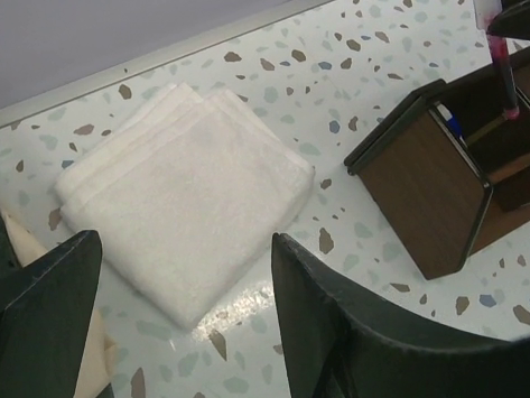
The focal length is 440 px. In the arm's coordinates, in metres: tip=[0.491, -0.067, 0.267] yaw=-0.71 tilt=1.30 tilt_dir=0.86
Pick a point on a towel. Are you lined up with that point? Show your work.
Towel: at (185, 207)
Spot straight below the gripper: (189, 325)
Offset right in the picture ≈ -0.005 m
Offset up in the picture ≈ 0.098 m
Picture right, in the arm's axes = (cos(yaw), sin(yaw)) = (cos(-0.71), sin(-0.71)) = (0.758, -0.652)
Picture up, in the arm's axes = (-sin(yaw), cos(yaw)) = (0.652, 0.758)
Move = offset right × picture right + offset up × picture up = -0.005 × (0.758, -0.652) + 0.098 × (0.652, 0.758) = (0.060, 0.078) m
Target = tip + move = (0.491, -0.067) + (0.060, 0.078) = (0.551, 0.011) m
Length of the move = √(0.060² + 0.078²) = 0.098 m
Lined up (within 0.02 m)? 0.098 ≥ 0.02, so no
